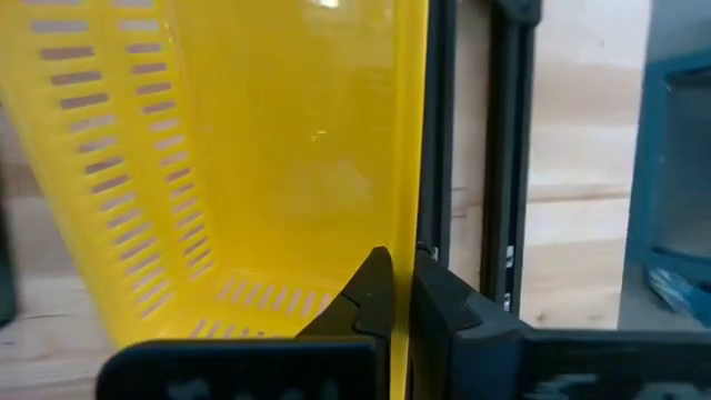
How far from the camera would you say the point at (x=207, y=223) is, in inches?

7.6 in

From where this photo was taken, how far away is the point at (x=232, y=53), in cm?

17.3 cm

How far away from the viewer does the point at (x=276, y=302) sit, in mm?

188 mm

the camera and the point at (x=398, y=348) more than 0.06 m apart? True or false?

True

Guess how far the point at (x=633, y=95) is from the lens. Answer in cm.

27.0 cm

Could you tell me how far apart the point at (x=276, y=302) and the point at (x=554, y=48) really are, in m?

0.246 m

